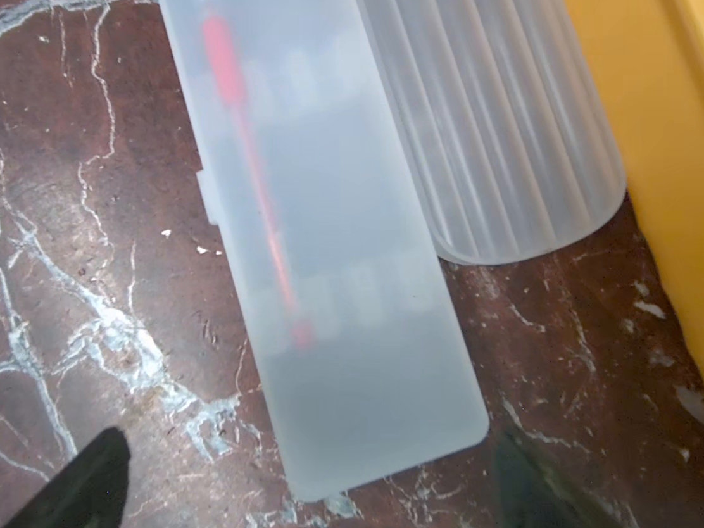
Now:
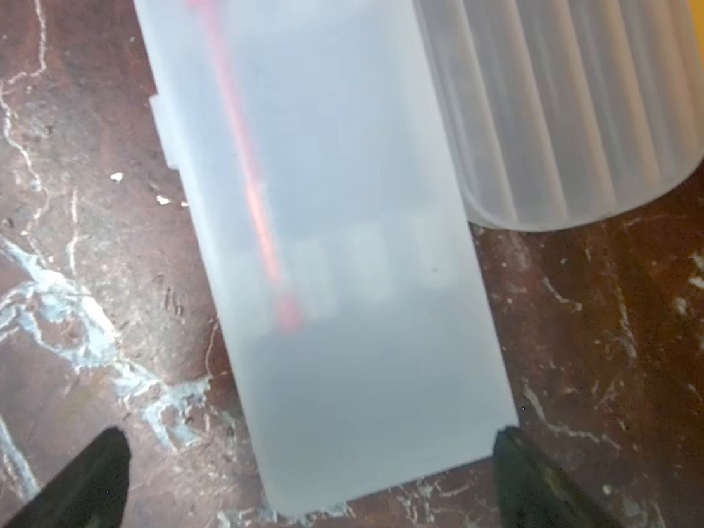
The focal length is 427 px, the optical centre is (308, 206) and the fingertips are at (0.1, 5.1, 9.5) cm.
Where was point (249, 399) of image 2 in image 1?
[274, 408]
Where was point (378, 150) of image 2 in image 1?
[367, 206]
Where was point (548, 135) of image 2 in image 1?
[499, 189]
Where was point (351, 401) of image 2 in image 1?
[354, 405]
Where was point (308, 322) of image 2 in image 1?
[318, 342]
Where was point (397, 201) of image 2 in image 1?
[383, 244]
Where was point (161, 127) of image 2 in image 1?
[204, 193]
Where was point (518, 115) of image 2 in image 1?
[474, 175]
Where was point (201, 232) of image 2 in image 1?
[234, 271]
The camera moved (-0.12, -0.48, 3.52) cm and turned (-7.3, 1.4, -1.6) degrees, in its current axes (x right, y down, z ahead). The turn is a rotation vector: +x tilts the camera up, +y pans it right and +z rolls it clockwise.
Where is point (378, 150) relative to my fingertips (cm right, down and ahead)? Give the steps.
Same point in image 1: (367, 206)
Lens distortion: small
Without the rotation = (367, 206) rotated by (7.3, -1.4, 1.6) degrees = (358, 153)
Parallax in x = 358 - 378 = -20 px
Pixels from centre = 358 - 308 = 50 px
Depth = (focal length * move right - pixels from centre * move ahead) / parallax = (427 * (-0.12) - 50 * 3.52) / (-20) = (-51.24 - 176) / (-20) = -227.24 / (-20) = 11.4 cm
Right of the camera = (x - centre x) * depth / focal length = (378 - 308) * 11.4 / 427 = 1.9 cm
Down from the camera = (y - centre y) * depth / focal length = (150 - 206) * 11.4 / 427 = -1.5 cm
From the fingertips = (right, down, depth) - fingertips = (1.9, -1.5, 11.4) - (0.1, 5.1, 9.5) = (1.8, -6.6, 1.9) cm
If I closed now, would that point be between the fingertips? no
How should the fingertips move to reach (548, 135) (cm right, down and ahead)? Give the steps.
Same point in image 1: (499, 189)
Lens distortion: small
Without the rotation = (499, 189) rotated by (7.3, -1.4, 1.6) degrees = (490, 140)
Parallax in x = 490 - 548 = -58 px
Pixels from centre = 490 - 308 = 182 px
Depth = (focal length * move right - pixels from centre * move ahead) / parallax = (427 * (-0.12) - 182 * 3.52) / (-58) = (-51.24 - 640.64) / (-58) = -691.88 / (-58) = 11.9 cm
Right of the camera = (x - centre x) * depth / focal length = (548 - 308) * 11.9 / 427 = 6.7 cm
Down from the camera = (y - centre y) * depth / focal length = (135 - 206) * 11.9 / 427 = -2.0 cm
From the fingertips = (right, down, depth) - fingertips = (6.7, -2.0, 11.9) - (0.1, 5.1, 9.5) = (6.6, -7.1, 2.4) cm
If I closed now, would that point be between the fingertips? no
